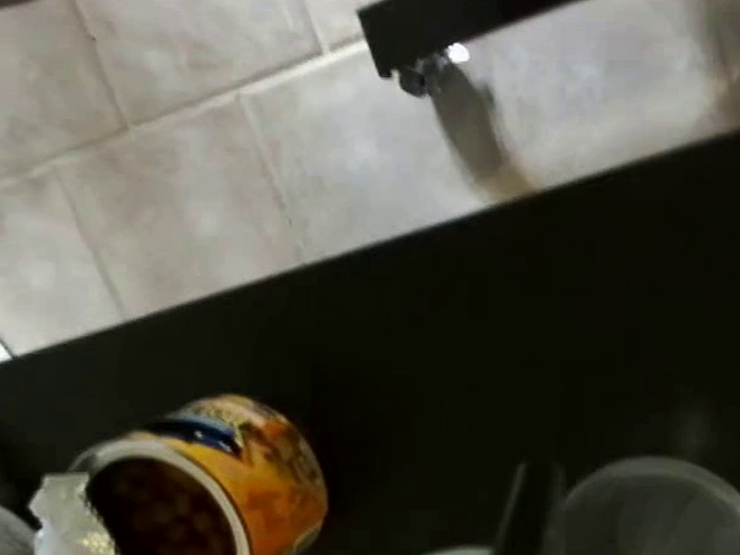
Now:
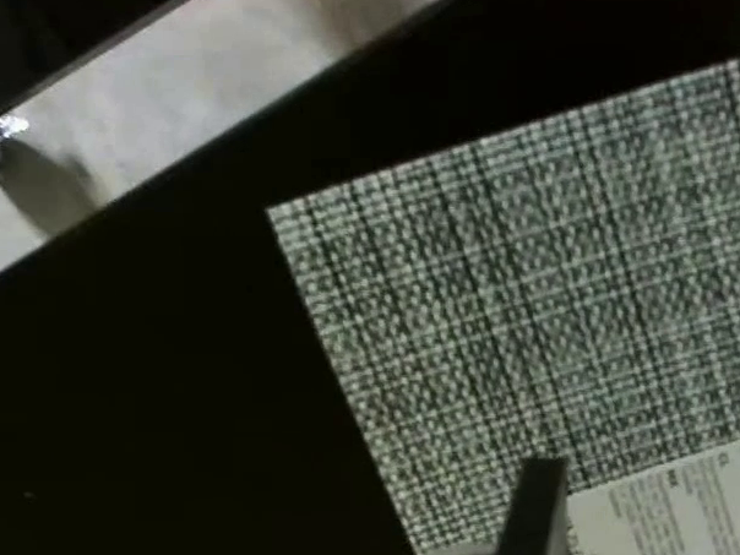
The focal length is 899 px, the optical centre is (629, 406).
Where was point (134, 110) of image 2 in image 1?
[542, 62]
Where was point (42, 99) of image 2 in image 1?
[485, 39]
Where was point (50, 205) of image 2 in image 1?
[459, 117]
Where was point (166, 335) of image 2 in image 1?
[685, 219]
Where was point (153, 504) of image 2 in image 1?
[643, 304]
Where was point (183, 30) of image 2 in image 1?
[599, 8]
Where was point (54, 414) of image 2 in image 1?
[617, 244]
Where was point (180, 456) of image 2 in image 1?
[666, 283]
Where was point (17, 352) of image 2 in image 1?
[614, 209]
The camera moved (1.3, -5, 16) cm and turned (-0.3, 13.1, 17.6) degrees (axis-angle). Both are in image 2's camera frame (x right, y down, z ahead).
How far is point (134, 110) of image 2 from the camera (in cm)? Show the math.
Same point in image 1: (542, 62)
Lens distortion: small
Without the rotation = (542, 62) rotated by (0.3, -13.1, -17.6) degrees = (218, 112)
Disparity in x = 218 − 134 = 84 px
Pixels from centre = 218 − 629 = -411 px
Depth = (focal length × move right − pixels from centre × move ahead) / disparity = (899 × 1.3 − (-411) × 16) / 84 = (1168.7 − (-6576)) / 84 = 7744.7 / 84 = 92.2 cm
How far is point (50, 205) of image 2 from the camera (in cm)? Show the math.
Same point in image 1: (459, 117)
Lens distortion: small
Without the rotation = (459, 117) rotated by (0.3, -13.1, -17.6) degrees = (145, 191)
Disparity in x = 145 − 50 = 95 px
Pixels from centre = 145 − 629 = -484 px
Depth = (focal length × move right − pixels from centre × move ahead) / disparity = (899 × 1.3 − (-484) × 16) / 95 = (1168.7 − (-7744)) / 95 = 8912.7 / 95 = 93.8 cm
